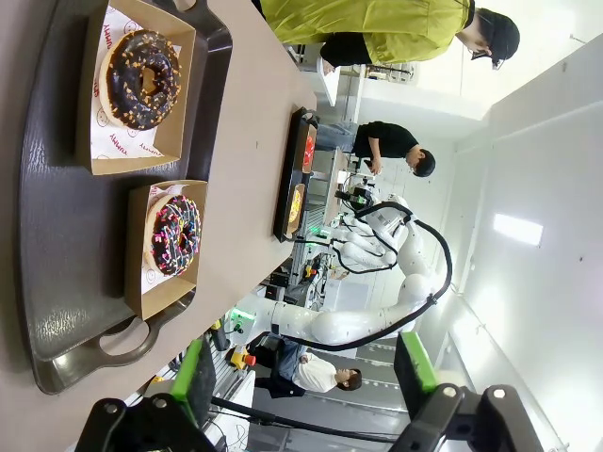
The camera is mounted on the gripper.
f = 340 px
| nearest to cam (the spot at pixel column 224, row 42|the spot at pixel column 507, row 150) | the spot at pixel column 224, row 42 |
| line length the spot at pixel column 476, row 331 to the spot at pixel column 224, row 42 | 11.8ft |
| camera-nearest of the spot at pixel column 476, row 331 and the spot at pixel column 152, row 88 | the spot at pixel column 152, row 88 |
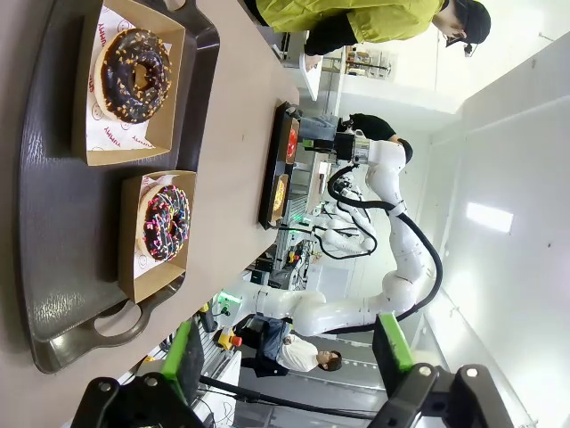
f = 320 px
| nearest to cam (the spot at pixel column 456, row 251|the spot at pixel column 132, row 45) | the spot at pixel column 132, row 45 |
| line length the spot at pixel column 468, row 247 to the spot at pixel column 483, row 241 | 1.1ft |
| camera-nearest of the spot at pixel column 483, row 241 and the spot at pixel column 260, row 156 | the spot at pixel column 260, row 156 |
